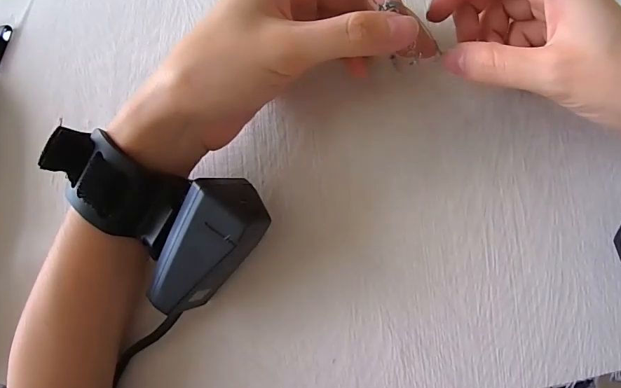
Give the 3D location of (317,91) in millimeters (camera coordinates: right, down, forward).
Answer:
(3, -52, 216)

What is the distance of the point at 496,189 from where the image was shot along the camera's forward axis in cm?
19.2

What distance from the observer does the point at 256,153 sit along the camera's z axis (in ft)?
0.72

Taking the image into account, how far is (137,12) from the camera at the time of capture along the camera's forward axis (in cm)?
25.4

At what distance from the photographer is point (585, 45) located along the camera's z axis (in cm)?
12.9

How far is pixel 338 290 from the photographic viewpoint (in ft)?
0.67

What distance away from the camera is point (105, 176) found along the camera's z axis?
16.8cm

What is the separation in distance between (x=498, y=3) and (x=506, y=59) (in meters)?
0.05

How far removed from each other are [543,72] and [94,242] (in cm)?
20.1

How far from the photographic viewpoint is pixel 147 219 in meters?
0.18

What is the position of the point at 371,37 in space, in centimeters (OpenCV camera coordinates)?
(2.2, -6.0, 15.7)

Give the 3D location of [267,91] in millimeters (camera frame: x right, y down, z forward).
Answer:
(-18, -41, 169)

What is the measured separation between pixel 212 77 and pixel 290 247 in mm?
92

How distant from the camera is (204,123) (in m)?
0.18

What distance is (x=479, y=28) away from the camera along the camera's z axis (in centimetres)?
18.4

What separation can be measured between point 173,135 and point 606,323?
0.728ft
